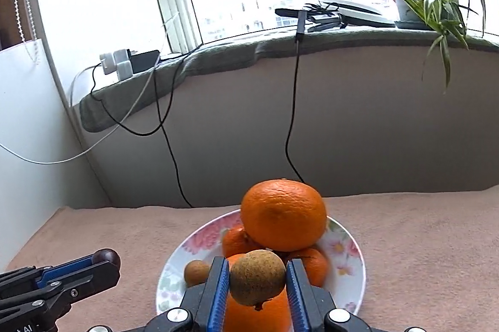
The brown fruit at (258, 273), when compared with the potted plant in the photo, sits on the left.
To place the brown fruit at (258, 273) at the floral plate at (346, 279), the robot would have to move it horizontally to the right in the image.
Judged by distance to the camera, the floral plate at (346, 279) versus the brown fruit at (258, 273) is farther.
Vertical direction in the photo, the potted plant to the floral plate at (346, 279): down.
